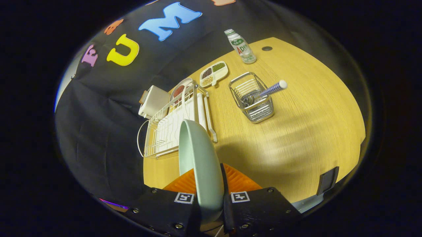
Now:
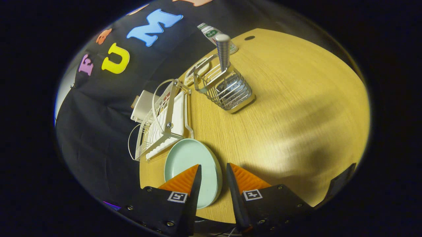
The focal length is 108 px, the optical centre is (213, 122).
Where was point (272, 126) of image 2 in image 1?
[285, 136]
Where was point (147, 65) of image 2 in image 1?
[157, 59]
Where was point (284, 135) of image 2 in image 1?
[292, 144]
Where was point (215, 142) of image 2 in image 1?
[239, 145]
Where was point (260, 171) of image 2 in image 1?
[274, 167]
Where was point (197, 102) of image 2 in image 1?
[217, 106]
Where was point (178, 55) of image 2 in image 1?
[192, 53]
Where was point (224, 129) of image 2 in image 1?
[247, 135]
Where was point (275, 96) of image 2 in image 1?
[288, 114]
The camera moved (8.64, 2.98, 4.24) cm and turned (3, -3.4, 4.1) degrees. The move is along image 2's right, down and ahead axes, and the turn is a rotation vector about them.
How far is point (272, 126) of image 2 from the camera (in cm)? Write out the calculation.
In image 1: (285, 136)
Lens distortion: too large to triangulate
Depth by eye: about 16.0 cm
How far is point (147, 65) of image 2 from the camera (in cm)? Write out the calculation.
In image 1: (157, 59)
Lens distortion: too large to triangulate
Depth by eye: about 55.5 cm
